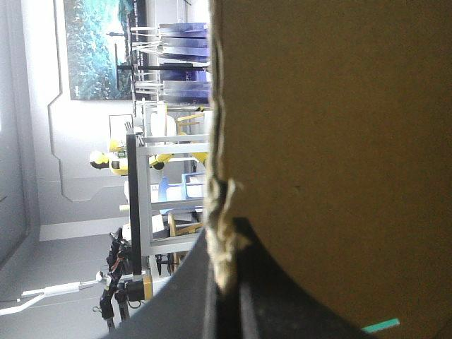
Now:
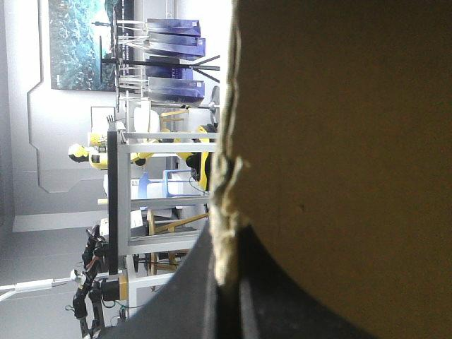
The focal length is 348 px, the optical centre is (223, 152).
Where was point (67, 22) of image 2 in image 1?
[83, 34]
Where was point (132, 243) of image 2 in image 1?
[154, 243]
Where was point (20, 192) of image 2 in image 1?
[45, 202]
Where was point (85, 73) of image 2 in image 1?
[102, 82]
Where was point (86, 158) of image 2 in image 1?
[106, 165]
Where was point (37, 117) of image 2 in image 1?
[58, 128]
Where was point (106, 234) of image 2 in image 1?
[129, 238]
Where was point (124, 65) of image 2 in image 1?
[139, 71]
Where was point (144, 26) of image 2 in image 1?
[157, 32]
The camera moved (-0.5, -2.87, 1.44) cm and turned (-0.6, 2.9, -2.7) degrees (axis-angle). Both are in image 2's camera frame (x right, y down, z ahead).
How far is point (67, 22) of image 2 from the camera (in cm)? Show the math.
Match in image 1: (83, 34)
Lens distortion: small
Corrected for the turn = (83, 34) rotated by (0.6, -2.9, 2.7) degrees = (68, 20)
Shift in y = 20 - 22 = -2 px, too small to triangulate
Depth ≈ 530.5 cm
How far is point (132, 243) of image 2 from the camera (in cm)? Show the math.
Match in image 1: (154, 243)
Lens distortion: small
Corrected for the turn = (154, 243) rotated by (0.6, -2.9, 2.7) degrees = (132, 236)
Shift in y = 236 - 243 = -7 px, too small to triangulate
Depth ≈ 194.7 cm
